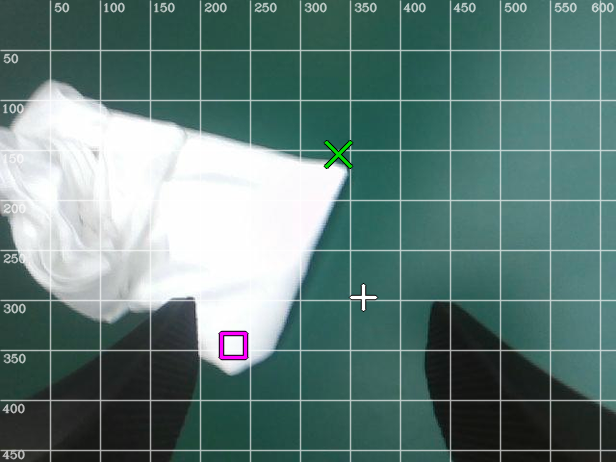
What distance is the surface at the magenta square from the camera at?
Roughly 326 mm from the viewpoint.
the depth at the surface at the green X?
I'd say 343 mm.
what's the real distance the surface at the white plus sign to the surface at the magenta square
~95 mm
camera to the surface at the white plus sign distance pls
Somewhere near 318 mm.
